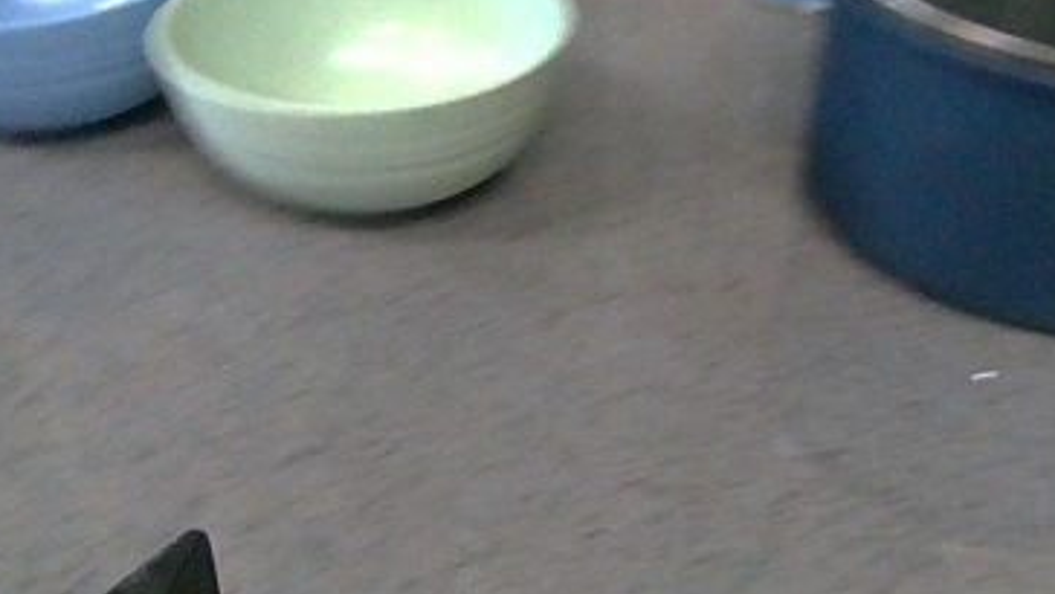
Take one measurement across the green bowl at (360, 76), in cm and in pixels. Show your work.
True size ≈ 12.2 cm
Edge pixels: (157, 76), (555, 76)
Size in pixels = 555 - 157 = 398 px
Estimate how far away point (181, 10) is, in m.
0.383
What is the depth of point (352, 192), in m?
0.356
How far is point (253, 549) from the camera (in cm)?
27.5
